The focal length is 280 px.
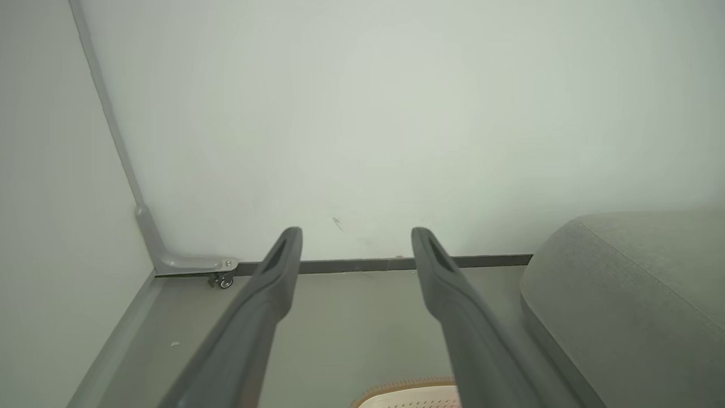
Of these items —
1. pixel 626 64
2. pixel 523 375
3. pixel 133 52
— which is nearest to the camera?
pixel 523 375

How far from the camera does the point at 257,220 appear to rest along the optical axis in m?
0.775

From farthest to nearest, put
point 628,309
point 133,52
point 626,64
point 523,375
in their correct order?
point 626,64, point 133,52, point 628,309, point 523,375

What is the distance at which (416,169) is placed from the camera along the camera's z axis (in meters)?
0.760

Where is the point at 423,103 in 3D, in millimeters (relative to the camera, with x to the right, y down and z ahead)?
(147, -275, 676)

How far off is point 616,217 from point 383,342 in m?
0.598

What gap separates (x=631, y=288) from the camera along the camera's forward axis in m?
0.455

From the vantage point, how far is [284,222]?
78.9cm

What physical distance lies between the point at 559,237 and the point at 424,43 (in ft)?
1.753

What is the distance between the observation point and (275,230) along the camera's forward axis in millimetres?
800

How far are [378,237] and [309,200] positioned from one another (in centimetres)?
24.2

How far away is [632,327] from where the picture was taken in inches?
17.37

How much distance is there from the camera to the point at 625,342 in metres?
0.449

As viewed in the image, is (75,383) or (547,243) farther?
(547,243)

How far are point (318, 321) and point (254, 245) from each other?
0.291 metres

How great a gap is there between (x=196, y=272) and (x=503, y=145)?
923 mm

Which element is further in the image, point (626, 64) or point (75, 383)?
point (626, 64)

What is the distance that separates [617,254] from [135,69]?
1045mm

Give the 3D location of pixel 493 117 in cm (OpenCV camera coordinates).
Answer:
(33.7, -25.5, 71.0)

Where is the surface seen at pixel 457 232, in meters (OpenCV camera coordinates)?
(0.305, 0.053, 0.888)

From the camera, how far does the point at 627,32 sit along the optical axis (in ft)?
2.055

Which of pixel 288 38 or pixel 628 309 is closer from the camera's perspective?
pixel 628 309

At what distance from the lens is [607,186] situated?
33.99 inches
